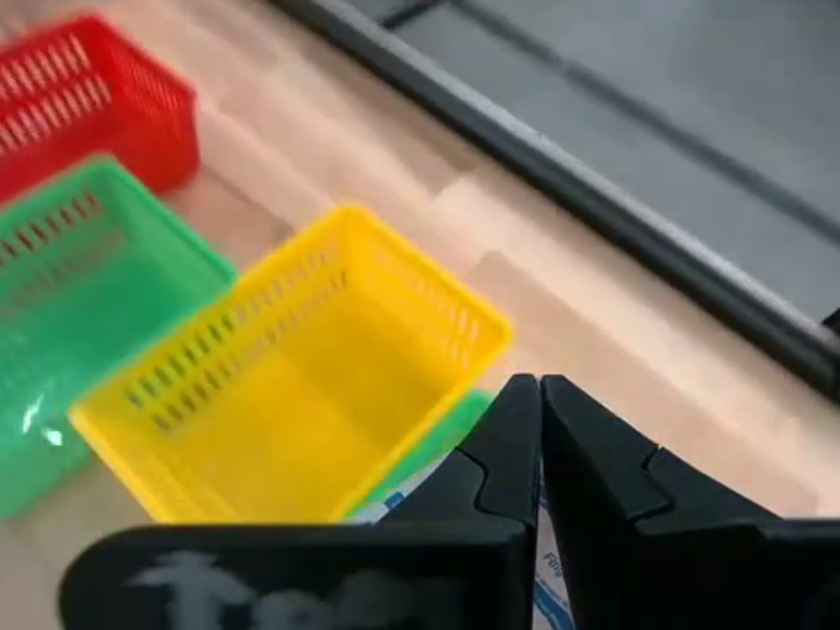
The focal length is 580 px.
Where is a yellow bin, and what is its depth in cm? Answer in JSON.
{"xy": [269, 410], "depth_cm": 29.1}
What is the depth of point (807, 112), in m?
1.830
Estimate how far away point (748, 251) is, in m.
1.522
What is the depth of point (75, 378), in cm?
29.1
